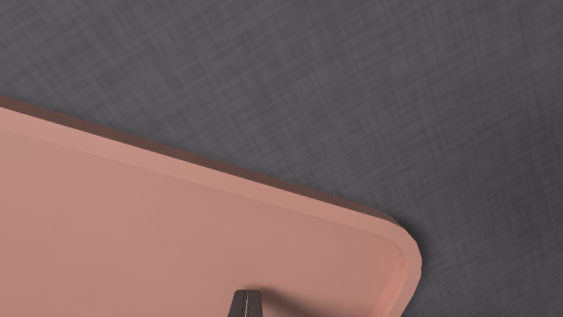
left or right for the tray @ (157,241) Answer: Left.
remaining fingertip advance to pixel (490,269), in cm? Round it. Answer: About 2 centimetres.
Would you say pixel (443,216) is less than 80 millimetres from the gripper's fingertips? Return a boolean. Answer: False
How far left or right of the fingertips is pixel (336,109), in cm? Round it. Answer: Right: 4 centimetres.
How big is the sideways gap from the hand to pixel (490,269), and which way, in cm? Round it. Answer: Right: 12 centimetres.
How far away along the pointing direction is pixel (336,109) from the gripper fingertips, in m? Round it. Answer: About 0.03 metres.
